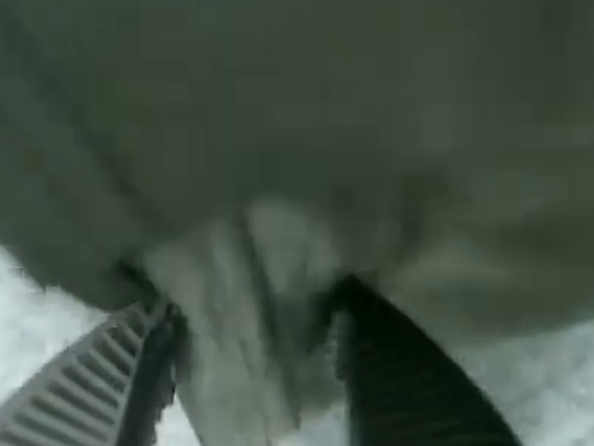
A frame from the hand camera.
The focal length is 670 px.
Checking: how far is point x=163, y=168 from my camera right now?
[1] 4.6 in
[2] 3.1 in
[1] 4.6 in

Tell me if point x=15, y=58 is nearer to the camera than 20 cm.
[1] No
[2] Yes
[2] Yes

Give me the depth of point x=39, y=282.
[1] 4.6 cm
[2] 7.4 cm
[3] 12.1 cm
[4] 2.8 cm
[3] 12.1 cm

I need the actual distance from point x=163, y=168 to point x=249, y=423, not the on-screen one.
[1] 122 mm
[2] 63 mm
[2] 63 mm

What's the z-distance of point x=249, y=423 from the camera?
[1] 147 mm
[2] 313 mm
[1] 147 mm

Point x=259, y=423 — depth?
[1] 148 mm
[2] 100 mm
[1] 148 mm

